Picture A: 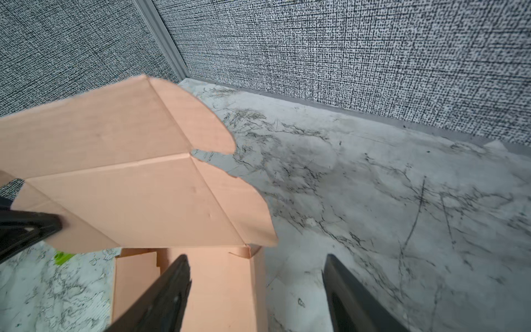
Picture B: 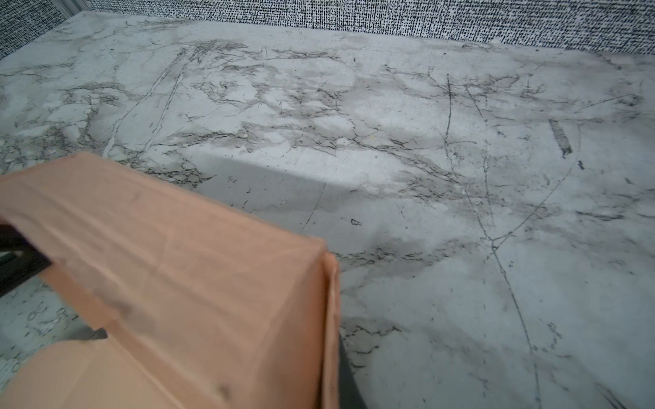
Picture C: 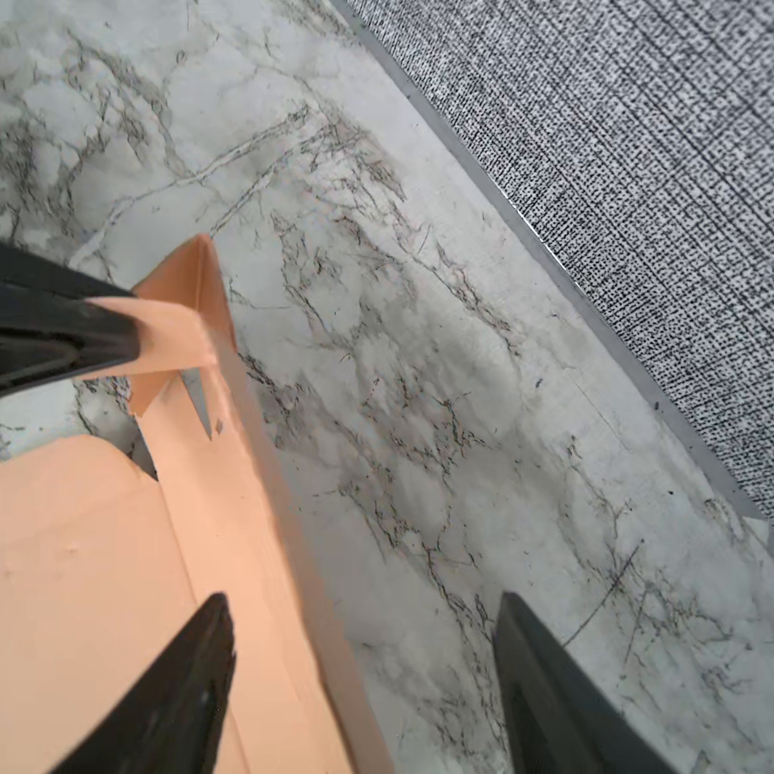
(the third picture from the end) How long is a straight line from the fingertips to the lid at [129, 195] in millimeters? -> 103 millimetres.
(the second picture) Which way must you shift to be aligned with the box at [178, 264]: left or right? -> Left.
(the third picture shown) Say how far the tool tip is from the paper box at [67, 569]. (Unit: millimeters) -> 199 millimetres.
